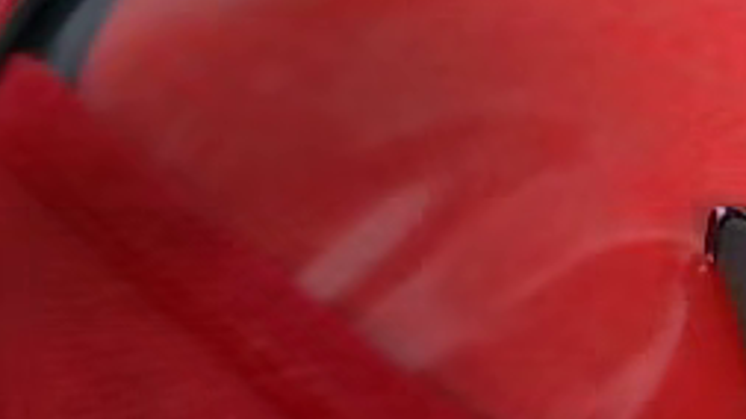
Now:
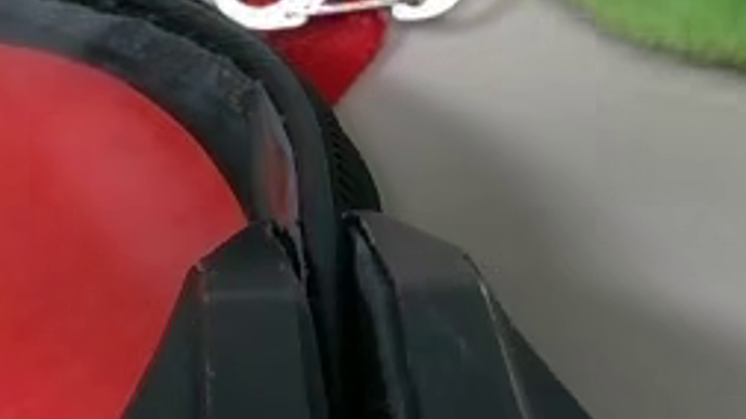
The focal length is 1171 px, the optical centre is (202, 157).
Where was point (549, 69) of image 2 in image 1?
out of view
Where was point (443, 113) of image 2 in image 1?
out of view
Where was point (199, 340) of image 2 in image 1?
on the gripper
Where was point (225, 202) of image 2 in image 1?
out of view
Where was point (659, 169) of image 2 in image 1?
out of view
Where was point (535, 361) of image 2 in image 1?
on the gripper
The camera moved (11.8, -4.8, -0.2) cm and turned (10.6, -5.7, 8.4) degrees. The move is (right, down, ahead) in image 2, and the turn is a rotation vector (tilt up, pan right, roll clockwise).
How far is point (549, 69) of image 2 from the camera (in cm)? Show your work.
In image 1: out of view, so can't triangulate
Depth by eye ~ 14.6 cm
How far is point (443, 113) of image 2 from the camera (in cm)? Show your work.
In image 1: out of view, so can't triangulate
Depth by eye ~ 14.7 cm
